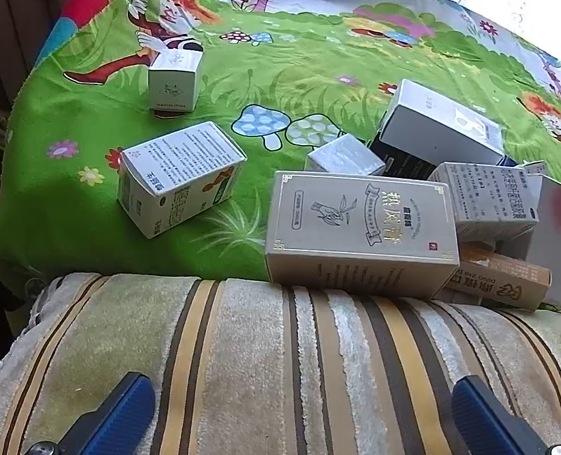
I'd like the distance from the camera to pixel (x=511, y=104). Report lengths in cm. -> 43.7 centimetres
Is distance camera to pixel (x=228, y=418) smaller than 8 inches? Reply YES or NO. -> YES
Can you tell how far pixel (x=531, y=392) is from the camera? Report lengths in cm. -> 11.4 centimetres
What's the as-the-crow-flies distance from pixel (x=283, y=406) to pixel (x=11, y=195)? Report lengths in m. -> 0.226 metres
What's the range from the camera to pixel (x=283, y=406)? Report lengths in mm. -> 105 millimetres
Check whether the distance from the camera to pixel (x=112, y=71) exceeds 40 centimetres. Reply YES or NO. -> NO
